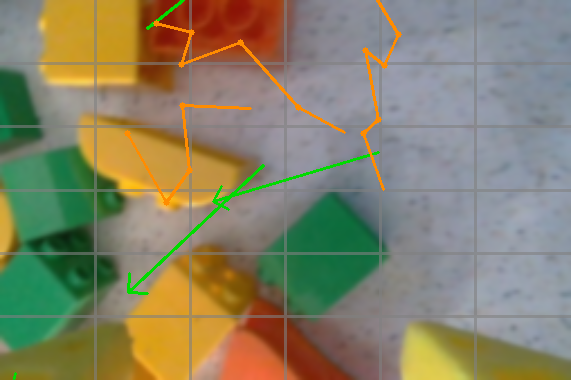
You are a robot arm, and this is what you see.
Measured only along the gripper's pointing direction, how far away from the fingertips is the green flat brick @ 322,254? Roughly 6.1 cm.
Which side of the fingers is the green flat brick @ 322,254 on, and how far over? Roughly 2.1 cm to the right for the green flat brick @ 322,254.
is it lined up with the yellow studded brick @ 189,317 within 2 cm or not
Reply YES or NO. NO.
